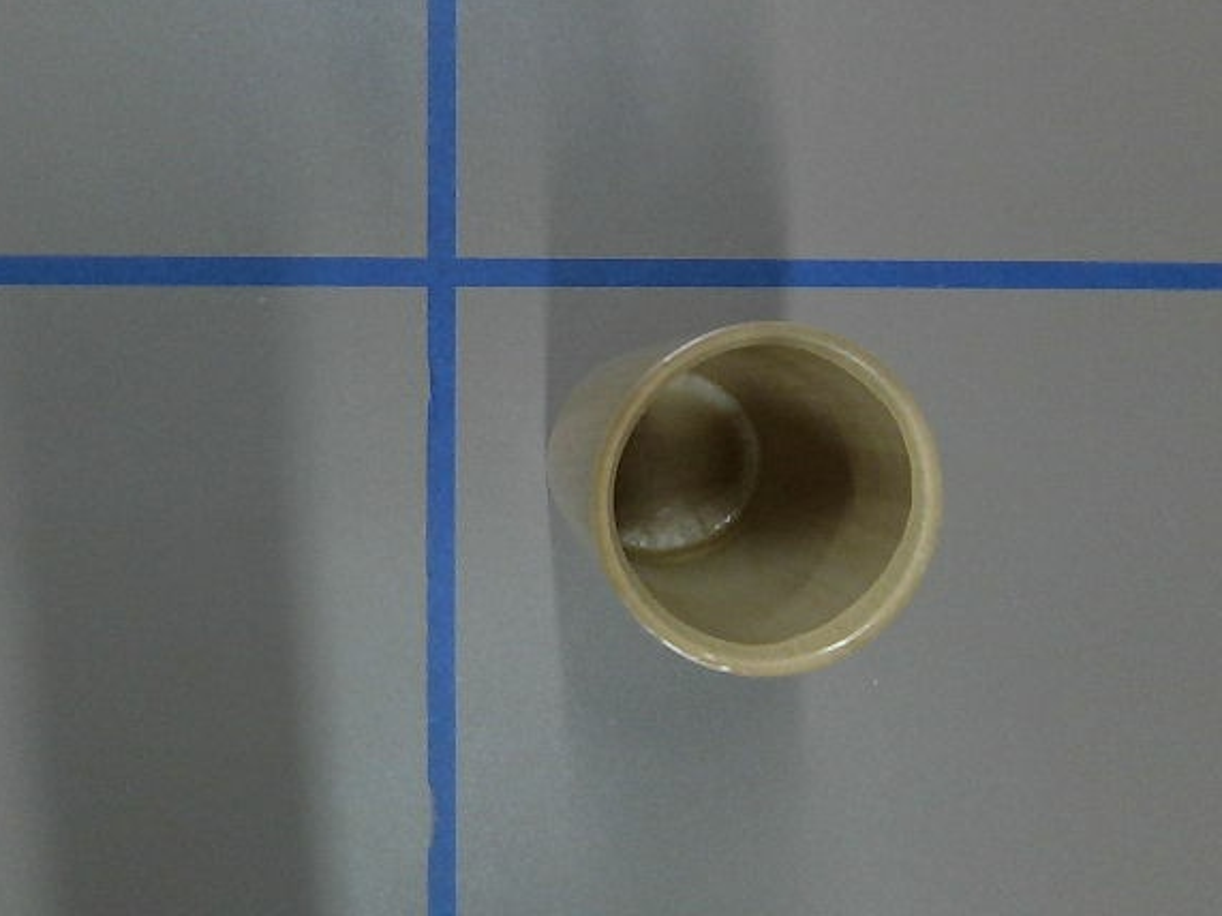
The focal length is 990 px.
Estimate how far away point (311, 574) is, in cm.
34.3
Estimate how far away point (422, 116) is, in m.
0.341
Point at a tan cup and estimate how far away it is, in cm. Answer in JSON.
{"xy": [765, 497], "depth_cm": 33.6}
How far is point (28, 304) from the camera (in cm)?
33.4
